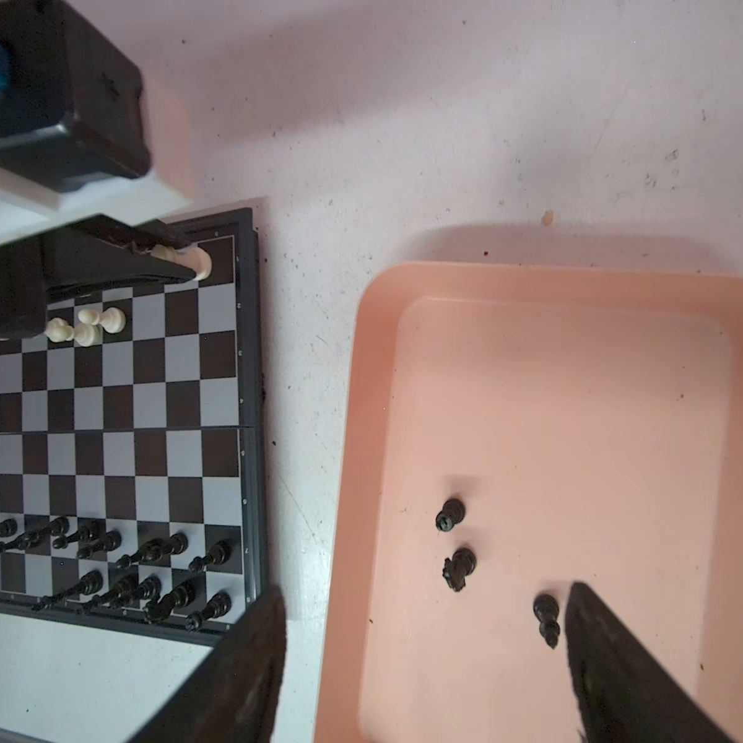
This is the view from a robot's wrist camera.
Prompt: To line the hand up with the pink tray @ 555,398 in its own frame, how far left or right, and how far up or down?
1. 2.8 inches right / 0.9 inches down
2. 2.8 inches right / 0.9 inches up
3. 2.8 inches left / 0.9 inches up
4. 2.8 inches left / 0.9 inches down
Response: 1

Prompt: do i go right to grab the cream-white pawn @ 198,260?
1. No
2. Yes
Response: 1

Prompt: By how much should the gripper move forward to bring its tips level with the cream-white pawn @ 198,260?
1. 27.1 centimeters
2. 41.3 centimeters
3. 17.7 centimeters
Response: 3

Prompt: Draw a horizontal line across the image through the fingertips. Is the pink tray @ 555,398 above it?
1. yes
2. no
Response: 1

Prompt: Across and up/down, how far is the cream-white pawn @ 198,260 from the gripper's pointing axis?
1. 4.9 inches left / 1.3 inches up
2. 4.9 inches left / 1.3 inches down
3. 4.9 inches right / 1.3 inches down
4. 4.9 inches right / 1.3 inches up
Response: 1

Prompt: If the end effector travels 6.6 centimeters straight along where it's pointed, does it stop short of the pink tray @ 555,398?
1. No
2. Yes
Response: 2

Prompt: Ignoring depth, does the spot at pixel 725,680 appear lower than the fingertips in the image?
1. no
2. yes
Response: 2

